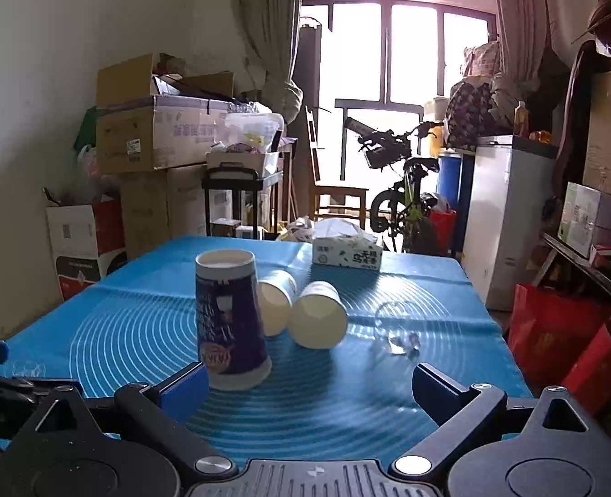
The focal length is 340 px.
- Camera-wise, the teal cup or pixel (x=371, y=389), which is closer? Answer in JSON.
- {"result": null}
- Figure out whether pixel (x=348, y=190) or the tissue box is nearer the camera. Answer in JSON.
- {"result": "tissue box"}
- Which is the far one, pixel (x=304, y=452) or pixel (x=560, y=177)? Answer in JSON.
- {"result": "pixel (x=560, y=177)"}
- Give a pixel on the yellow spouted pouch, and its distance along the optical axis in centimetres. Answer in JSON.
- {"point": null, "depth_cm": null}
